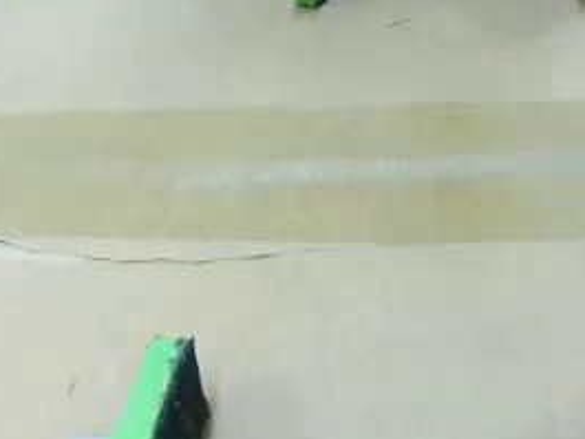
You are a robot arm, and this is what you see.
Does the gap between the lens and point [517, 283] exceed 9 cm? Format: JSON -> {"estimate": true}
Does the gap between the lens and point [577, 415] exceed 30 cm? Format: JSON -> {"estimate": false}
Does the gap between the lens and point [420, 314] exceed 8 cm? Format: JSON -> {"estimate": true}
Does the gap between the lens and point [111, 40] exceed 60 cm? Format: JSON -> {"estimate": false}
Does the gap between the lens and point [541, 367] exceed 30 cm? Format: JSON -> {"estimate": false}
